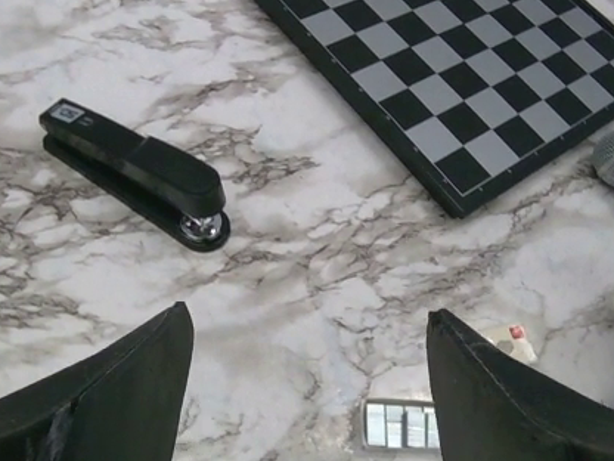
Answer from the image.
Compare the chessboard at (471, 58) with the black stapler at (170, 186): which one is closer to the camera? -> the black stapler
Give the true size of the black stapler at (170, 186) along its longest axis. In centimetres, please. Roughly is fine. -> 15cm
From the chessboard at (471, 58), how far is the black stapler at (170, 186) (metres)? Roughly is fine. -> 0.31m
